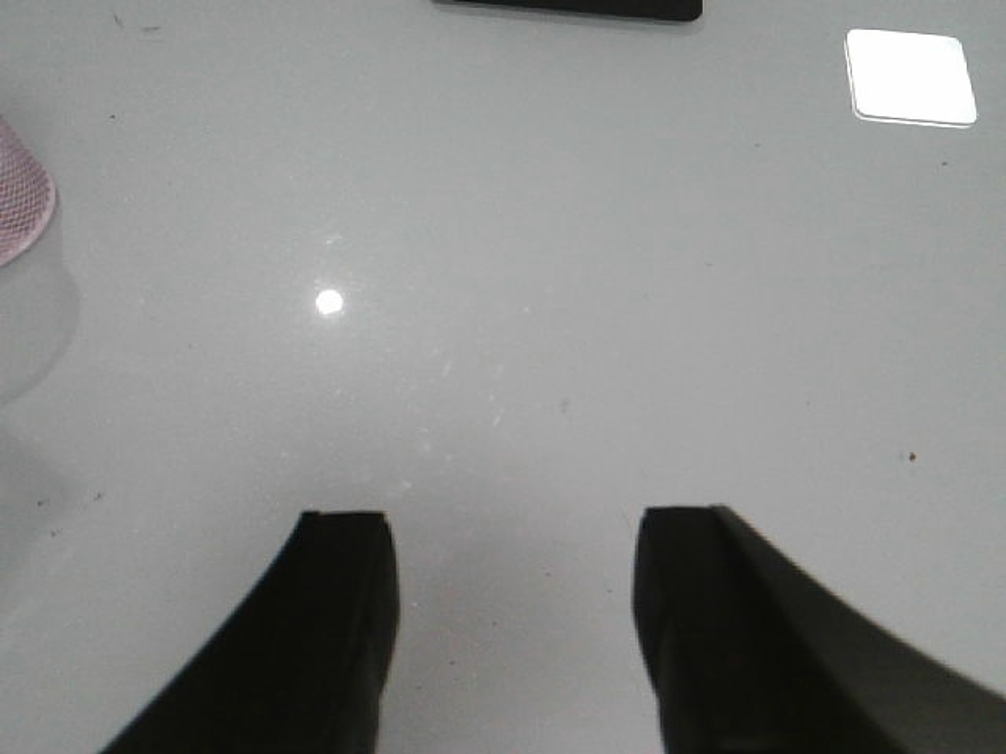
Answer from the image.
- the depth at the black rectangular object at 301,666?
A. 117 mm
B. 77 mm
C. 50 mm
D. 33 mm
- B. 77 mm
